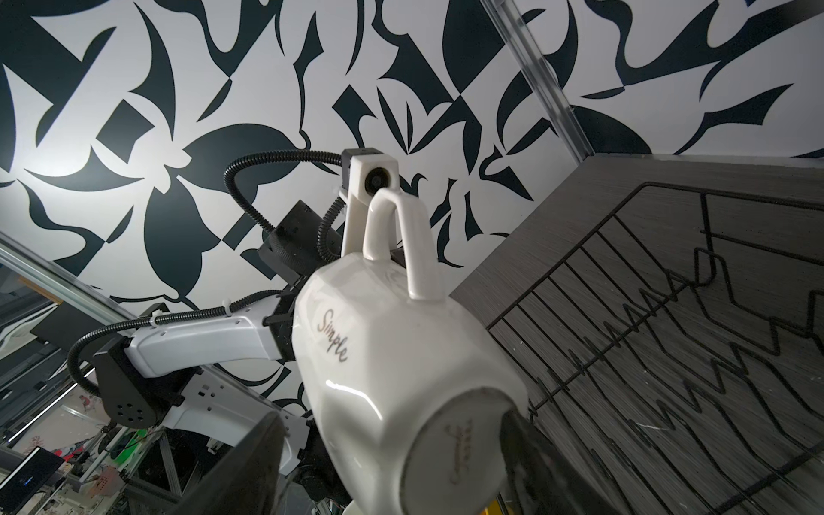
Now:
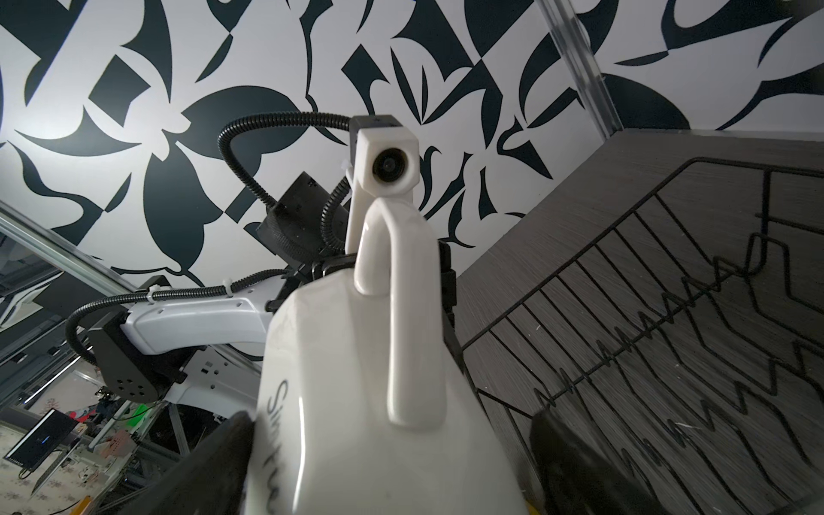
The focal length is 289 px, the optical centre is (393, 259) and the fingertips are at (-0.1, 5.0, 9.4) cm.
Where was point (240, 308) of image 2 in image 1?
[239, 326]
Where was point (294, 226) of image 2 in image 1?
[292, 245]
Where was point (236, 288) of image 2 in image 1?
[234, 308]
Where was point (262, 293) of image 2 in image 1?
[258, 311]
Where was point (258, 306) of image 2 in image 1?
[255, 322]
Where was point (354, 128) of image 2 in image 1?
[347, 157]
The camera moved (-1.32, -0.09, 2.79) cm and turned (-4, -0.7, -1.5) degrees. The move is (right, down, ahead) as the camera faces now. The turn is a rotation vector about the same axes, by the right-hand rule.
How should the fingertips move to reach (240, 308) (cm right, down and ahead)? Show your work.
Match in image 1: (239, 326)
Lens distortion: small
Corrected for the turn = (239, 326) rotated by (4, 0.7, 1.5) degrees = (244, 301)
Disparity in y = 301 - 308 = -7 px, too small to triangulate
Depth ~ 28.8 cm
Right of the camera ~ -15.2 cm
Down from the camera ~ 4.6 cm
From the fingertips = (right, down, depth) - fingertips = (-15.2, 4.6, 28.8) - (-0.1, 5.0, 9.4) = (-15.1, -0.4, 19.4) cm
Between the fingers? no
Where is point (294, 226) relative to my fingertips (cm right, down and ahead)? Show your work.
Match in image 1: (292, 245)
Lens distortion: small
Corrected for the turn = (292, 245) rotated by (4, 0.7, 1.5) degrees = (296, 222)
Disparity in y = 222 - 226 = -4 px, too small to triangulate
Depth ~ 23.7 cm
Right of the camera ~ -8.1 cm
Down from the camera ~ -2.5 cm
From the fingertips = (right, down, depth) - fingertips = (-8.1, -2.5, 23.7) - (-0.1, 5.0, 9.4) = (-8.0, -7.5, 14.3) cm
Between the fingers? no
